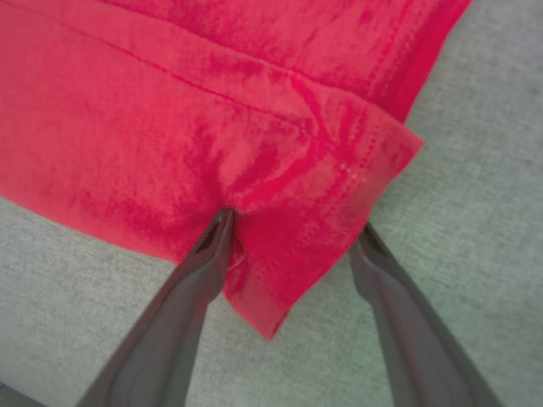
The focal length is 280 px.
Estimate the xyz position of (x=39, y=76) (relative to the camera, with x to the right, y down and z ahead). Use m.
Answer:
(-0.077, -0.042, 0.092)

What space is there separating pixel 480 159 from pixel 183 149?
9.4 centimetres

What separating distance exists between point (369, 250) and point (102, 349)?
12.2cm

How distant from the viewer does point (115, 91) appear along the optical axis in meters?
0.091

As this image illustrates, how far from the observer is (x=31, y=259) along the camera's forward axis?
11.5cm

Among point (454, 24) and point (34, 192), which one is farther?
point (34, 192)

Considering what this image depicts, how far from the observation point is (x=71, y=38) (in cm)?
8.8

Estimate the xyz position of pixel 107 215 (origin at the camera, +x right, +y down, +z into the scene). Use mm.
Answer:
(-59, 4, 102)

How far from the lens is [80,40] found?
0.287ft

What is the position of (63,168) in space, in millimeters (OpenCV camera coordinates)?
(-74, -12, 100)

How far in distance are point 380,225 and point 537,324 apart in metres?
0.070

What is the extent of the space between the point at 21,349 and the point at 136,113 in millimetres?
133

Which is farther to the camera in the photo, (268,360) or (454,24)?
(268,360)

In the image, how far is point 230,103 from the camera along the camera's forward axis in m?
0.087

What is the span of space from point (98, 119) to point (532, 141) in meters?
0.139

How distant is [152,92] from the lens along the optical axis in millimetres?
89

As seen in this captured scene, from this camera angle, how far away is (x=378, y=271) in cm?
7.6

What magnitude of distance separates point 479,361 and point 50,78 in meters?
0.183

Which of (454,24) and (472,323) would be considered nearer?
(454,24)

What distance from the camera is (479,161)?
0.082 metres

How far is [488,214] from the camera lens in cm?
8.5
